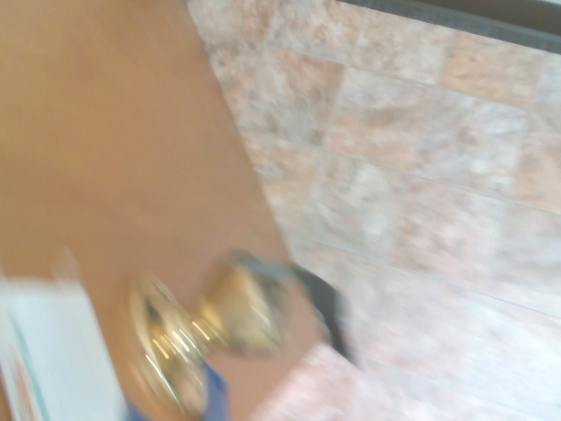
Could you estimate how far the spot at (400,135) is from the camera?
About 119.3cm.
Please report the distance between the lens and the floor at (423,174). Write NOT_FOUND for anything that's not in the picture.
About 117.6cm.
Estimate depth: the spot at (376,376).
About 112.7cm.
